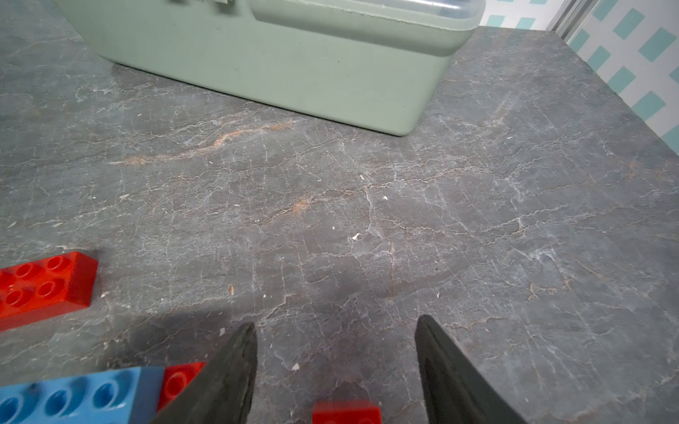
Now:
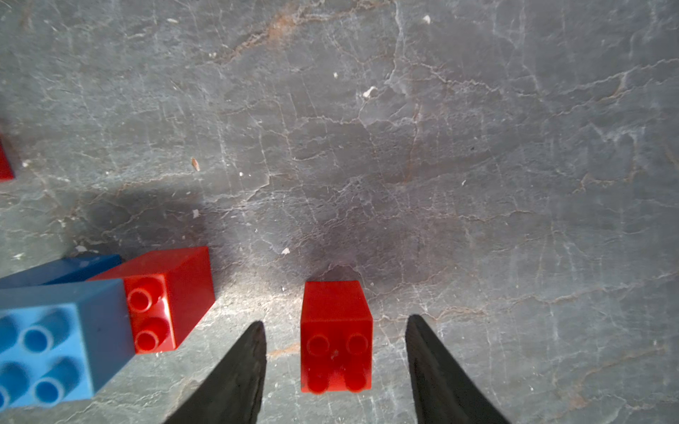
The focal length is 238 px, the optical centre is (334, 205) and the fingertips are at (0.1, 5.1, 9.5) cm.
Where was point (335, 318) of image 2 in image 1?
[344, 408]
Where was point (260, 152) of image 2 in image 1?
[281, 278]
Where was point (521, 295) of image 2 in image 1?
[536, 412]
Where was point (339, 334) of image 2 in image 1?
[349, 420]
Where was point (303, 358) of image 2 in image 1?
out of view
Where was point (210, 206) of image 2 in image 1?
[235, 325]
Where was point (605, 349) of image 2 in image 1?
out of view
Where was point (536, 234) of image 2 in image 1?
[517, 339]
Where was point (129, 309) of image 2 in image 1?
[163, 395]
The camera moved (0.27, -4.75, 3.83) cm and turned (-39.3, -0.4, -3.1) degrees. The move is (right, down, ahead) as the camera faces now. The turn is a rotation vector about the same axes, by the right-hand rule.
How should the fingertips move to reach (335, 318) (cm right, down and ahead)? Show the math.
Match in image 1: (344, 408)
Lens distortion: small
Without the rotation = (344, 408) rotated by (39.3, 0.4, 3.1) degrees = (339, 210)
Shift in y = 210 − 318 = -108 px
Pixels from centre = 210 − 205 = 5 px
Depth = (focal length × move down − pixels from centre × move ahead) / shift = (238 × (-4.75) − 5 × 3.83) / (-108) = (-1130.5 − 19.15) / (-108) = -1149.65 / (-108) = 10.6 cm
Right of the camera ≈ 0.1 cm
Down from the camera ≈ 4.7 cm
From the fingertips = (right, down, depth) − fingertips = (0.1, 4.7, 10.6) − (0.1, 5.1, 9.5) = (0.0, -0.4, 1.1) cm
Between the fingers? maybe
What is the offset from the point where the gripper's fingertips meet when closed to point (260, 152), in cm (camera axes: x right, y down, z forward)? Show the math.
Match in image 1: (281, 278)
Lens distortion: small, but non-square pixels can throw off triangulation
Depth ≈ 13.1 cm
Right of the camera ≈ -4.0 cm
Down from the camera ≈ -2.7 cm
From the fingertips = (right, down, depth) − fingertips = (-4.0, -2.7, 13.1) − (0.1, 5.1, 9.5) = (-4.1, -7.8, 3.6) cm
Between the fingers? no
